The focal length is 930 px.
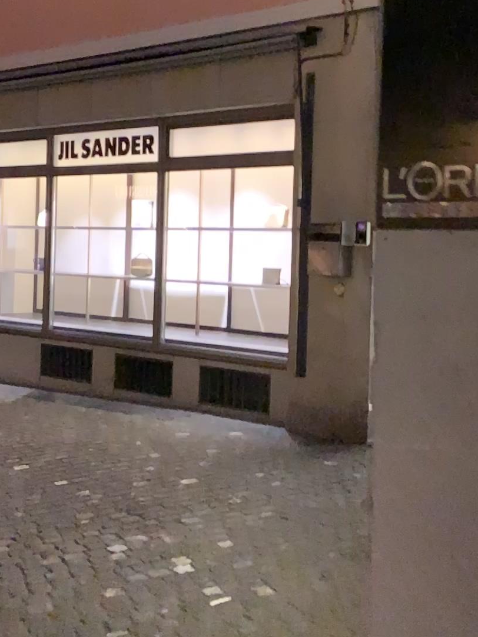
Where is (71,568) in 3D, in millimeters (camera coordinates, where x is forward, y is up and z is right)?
(4093, -1056, -703)

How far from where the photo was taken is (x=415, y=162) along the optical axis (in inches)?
57.2

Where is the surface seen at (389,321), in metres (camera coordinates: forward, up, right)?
(1.50, -0.01, 0.24)

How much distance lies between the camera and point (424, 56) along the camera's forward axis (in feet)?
4.72

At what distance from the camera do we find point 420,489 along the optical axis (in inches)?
58.4

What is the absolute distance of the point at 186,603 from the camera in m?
3.67

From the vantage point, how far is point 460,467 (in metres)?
1.44

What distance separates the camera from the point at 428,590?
1478 mm

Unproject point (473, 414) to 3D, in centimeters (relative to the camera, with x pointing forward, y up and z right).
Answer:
(142, -15, 36)

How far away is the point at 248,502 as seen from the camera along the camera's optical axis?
5.07 m

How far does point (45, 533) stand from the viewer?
181 inches

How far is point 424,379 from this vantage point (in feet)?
4.83
